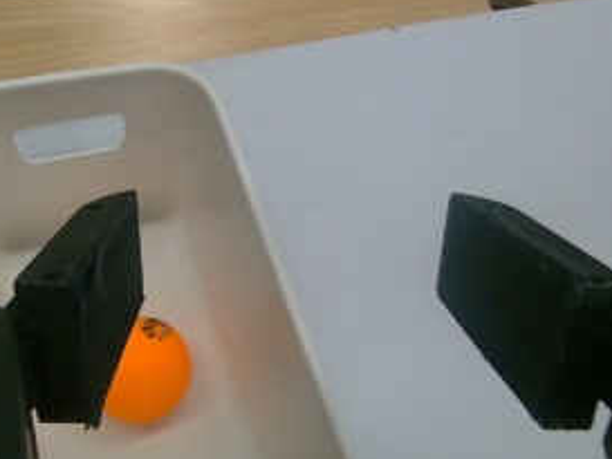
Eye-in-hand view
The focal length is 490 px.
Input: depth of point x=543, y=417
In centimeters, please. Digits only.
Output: 8.2
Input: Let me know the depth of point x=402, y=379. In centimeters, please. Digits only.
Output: 24.7
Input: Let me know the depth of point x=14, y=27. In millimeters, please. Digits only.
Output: 294
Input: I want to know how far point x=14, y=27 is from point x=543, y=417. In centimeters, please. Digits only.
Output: 35.2
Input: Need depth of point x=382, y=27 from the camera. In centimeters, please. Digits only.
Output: 39.2
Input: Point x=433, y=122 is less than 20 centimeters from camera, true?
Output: No.
